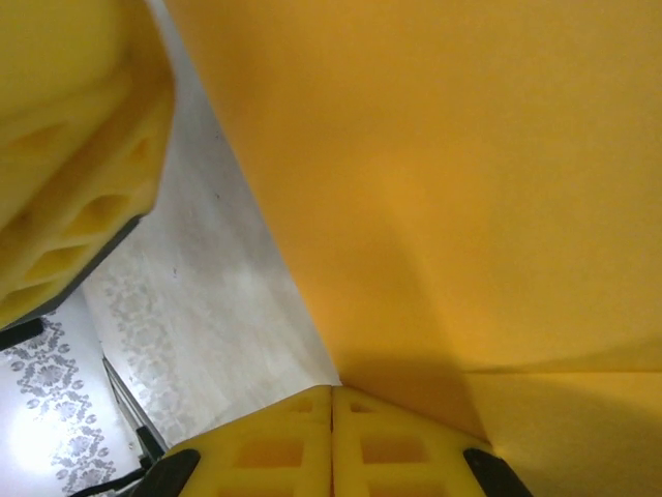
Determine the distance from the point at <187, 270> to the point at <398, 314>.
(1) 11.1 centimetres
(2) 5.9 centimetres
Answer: (1) 11.1 centimetres
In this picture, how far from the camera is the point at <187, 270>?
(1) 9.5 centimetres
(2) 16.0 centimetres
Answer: (2) 16.0 centimetres
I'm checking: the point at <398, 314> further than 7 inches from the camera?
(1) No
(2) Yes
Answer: (1) No
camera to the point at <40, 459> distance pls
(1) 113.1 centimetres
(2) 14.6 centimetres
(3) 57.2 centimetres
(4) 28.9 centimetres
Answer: (3) 57.2 centimetres
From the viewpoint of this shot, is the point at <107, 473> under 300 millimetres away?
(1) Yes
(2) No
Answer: (2) No
